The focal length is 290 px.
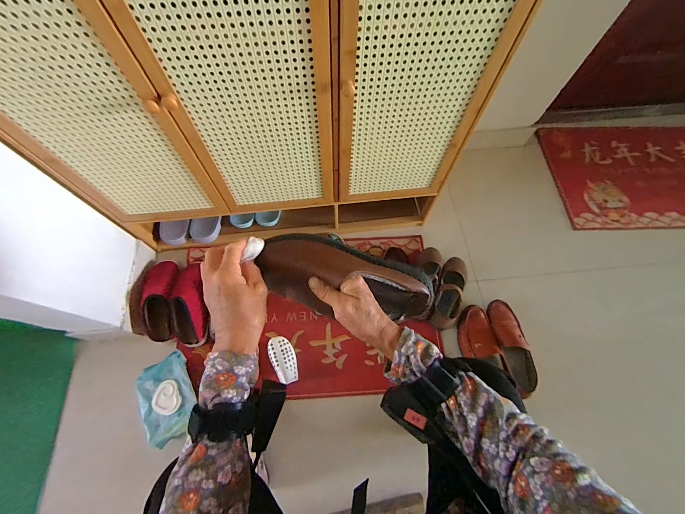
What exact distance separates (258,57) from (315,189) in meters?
0.342

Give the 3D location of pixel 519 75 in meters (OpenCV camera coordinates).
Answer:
(0.615, -0.632, 1.012)

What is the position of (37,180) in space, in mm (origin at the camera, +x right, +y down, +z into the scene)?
(-631, -159, 603)

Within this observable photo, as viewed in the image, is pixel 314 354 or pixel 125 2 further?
pixel 314 354

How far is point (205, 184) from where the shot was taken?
68.4 centimetres

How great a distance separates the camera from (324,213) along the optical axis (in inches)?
37.90

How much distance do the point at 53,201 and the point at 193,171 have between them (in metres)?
0.306

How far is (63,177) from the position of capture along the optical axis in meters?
0.619

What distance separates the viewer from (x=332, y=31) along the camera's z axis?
0.424 m

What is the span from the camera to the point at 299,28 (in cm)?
41.6

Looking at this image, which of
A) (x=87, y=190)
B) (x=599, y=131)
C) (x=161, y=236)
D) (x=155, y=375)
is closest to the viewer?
(x=87, y=190)

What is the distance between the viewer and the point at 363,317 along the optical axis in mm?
335

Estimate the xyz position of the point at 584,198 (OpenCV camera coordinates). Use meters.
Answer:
(0.902, -0.219, 1.086)

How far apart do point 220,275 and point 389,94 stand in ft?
1.441

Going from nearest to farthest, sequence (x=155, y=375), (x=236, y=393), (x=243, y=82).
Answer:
(x=236, y=393)
(x=243, y=82)
(x=155, y=375)

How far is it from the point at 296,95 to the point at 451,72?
27.4 centimetres

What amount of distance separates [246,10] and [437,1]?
264 millimetres

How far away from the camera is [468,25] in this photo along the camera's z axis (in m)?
0.442

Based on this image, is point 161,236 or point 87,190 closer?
point 87,190

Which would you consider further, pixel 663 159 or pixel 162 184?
pixel 663 159

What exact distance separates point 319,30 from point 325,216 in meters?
0.581

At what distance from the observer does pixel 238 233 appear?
0.985 meters

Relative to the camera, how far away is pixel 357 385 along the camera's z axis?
2.663 ft
